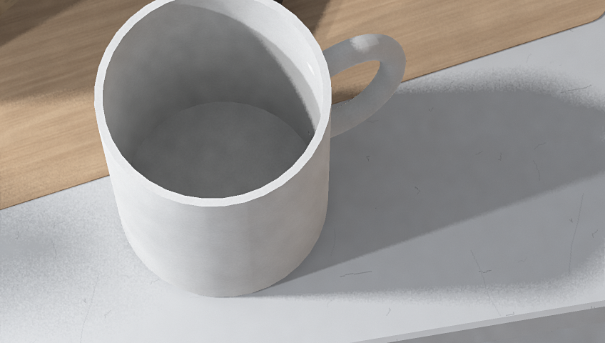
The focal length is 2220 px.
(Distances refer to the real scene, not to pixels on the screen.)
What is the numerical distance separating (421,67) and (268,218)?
0.458ft

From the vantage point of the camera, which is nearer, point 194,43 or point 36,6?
point 194,43

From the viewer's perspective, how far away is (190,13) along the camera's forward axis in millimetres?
817

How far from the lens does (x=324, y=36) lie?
3.012 feet

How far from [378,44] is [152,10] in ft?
0.277

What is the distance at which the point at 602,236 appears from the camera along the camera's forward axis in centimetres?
89.0

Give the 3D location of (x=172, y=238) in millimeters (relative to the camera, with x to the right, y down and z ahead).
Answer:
(-48, 25, 820)

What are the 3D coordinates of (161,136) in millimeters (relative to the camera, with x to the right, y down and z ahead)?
(-57, -14, 899)

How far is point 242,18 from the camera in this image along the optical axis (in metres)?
0.822

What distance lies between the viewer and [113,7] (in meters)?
0.922

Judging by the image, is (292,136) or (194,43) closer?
(194,43)

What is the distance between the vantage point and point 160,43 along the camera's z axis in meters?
0.831

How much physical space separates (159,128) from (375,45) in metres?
0.123

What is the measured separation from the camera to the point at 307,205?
2.715ft

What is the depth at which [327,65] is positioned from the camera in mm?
794

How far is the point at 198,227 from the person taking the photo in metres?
0.799

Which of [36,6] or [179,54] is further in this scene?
[36,6]

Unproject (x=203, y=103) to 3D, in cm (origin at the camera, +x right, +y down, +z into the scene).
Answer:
(-4.0, -2.8, 90.3)

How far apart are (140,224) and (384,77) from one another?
11.0cm

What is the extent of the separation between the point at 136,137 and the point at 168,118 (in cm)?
2.1

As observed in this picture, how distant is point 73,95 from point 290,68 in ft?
0.367
